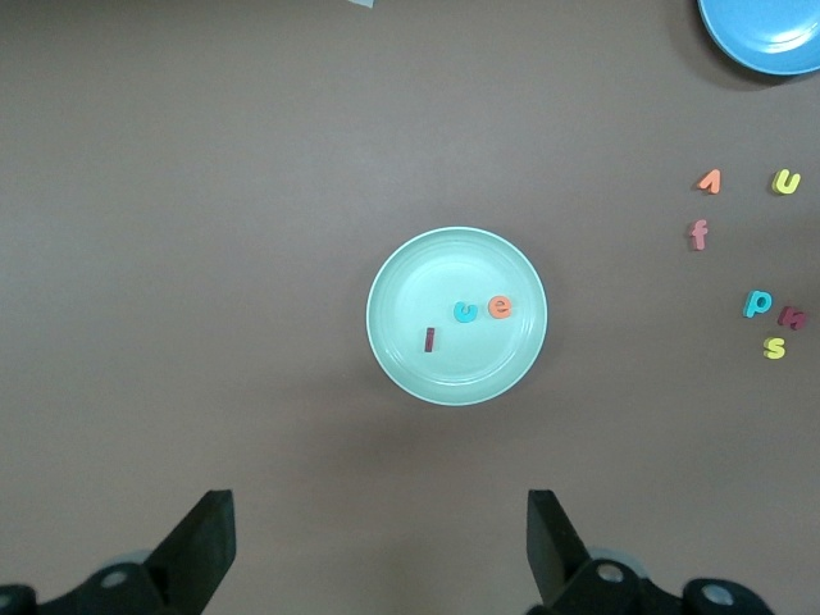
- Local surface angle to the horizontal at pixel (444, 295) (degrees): 1
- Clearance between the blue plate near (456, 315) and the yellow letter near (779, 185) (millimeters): 281
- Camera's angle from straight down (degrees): 7
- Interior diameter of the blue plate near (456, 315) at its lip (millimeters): 186
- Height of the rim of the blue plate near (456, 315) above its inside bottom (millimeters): 21
